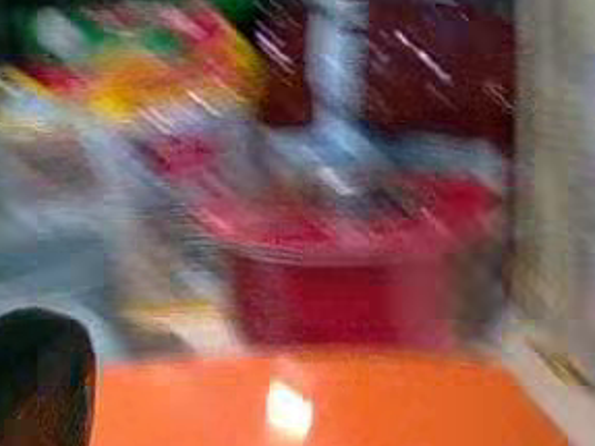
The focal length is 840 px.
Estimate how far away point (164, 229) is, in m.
0.44
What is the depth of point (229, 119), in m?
0.42
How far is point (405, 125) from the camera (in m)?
0.40
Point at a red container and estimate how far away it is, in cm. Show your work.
Location: (324, 274)
Edge pixels: (227, 262), (459, 262)
Apparent size = 459 - 227 = 232 px
True size: about 9.5 cm
Distance from the camera = focal length * true size / apparent size = 840 * 9.5 / 232 = 34.4 cm
